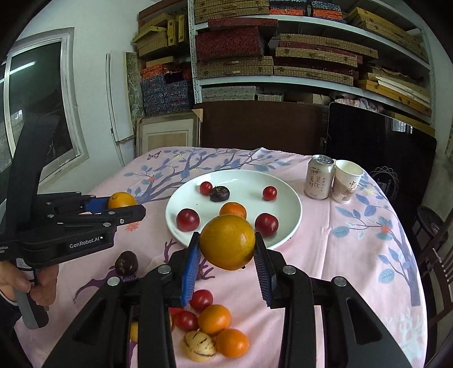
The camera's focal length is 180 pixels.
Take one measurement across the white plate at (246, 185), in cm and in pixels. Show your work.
True size ≈ 25.1 cm
Opposite edges: (166, 206), (302, 210)
Size in the image = √((302 − 166)² + (210 − 206)²) = 136 px
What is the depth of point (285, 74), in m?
0.854
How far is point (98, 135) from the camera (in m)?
1.051
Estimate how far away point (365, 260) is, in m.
0.203
